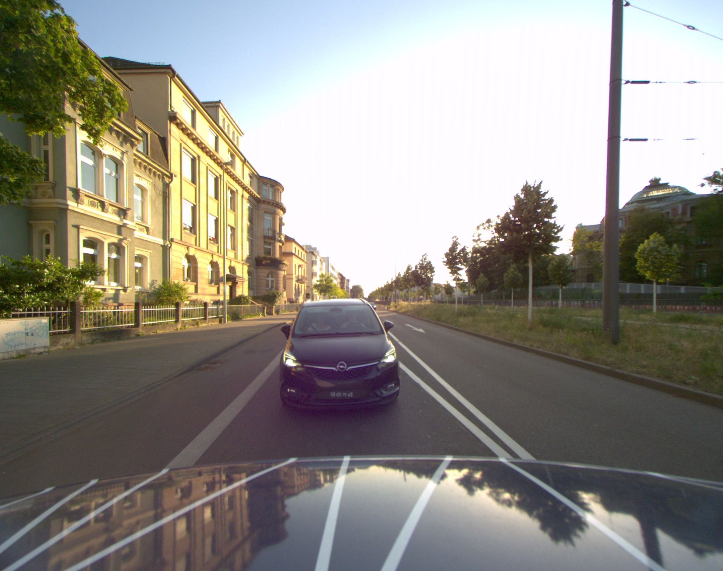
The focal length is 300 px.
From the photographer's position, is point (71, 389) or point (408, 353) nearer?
point (71, 389)

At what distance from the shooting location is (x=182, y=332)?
13.9 m

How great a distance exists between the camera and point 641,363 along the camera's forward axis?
21.1ft

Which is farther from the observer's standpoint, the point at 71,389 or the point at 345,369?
the point at 71,389

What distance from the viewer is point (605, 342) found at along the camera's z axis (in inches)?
314

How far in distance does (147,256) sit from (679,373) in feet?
71.9

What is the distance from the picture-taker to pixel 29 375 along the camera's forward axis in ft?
20.0

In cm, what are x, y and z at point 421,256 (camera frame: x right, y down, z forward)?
(632, -299, 3289)

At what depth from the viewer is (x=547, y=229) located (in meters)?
11.8

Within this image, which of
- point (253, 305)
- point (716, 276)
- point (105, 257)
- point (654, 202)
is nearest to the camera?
point (105, 257)

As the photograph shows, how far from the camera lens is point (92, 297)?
10401mm

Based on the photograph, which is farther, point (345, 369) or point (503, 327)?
point (503, 327)

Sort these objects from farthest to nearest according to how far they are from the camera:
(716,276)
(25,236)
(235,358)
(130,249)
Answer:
(716,276) > (130,249) > (25,236) > (235,358)

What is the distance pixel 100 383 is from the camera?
5875mm

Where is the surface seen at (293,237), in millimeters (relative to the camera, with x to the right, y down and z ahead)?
(-12582, -8556, 54999)

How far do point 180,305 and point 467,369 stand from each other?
1411cm

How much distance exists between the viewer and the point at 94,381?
5938 mm

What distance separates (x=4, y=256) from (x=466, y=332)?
17.8 meters

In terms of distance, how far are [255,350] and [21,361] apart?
5818mm

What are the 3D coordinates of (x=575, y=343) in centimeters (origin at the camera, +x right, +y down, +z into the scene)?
(632, 174, 917)

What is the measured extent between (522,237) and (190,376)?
12669mm

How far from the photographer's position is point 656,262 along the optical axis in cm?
2178

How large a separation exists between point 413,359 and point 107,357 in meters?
8.66
